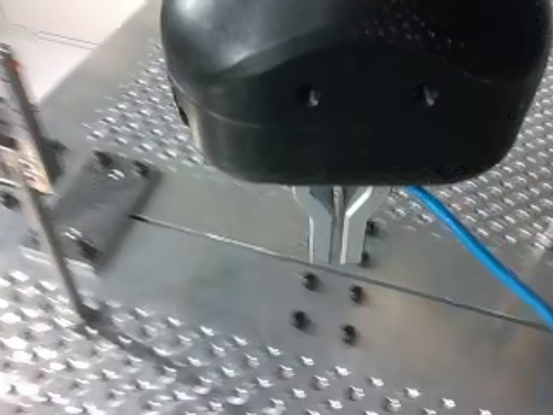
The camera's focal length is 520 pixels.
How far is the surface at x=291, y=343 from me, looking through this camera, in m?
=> 0.304
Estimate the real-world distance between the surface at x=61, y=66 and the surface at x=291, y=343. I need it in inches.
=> 65.9
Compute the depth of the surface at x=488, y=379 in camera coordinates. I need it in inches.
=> 11.6
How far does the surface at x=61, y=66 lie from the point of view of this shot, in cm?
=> 173.2
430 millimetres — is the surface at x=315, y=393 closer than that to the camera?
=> Yes.
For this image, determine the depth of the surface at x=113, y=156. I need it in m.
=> 0.401
